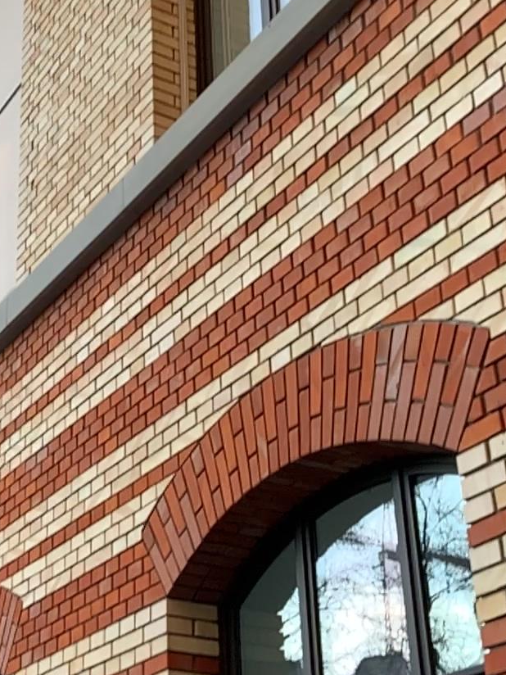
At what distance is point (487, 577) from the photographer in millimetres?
3627

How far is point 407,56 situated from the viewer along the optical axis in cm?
441

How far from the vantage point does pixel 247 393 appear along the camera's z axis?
4.88 meters

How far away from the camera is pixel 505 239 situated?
383cm

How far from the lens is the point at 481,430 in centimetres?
376

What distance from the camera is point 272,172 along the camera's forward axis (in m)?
4.98

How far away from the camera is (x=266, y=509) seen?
4741mm

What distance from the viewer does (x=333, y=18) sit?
4.84 meters
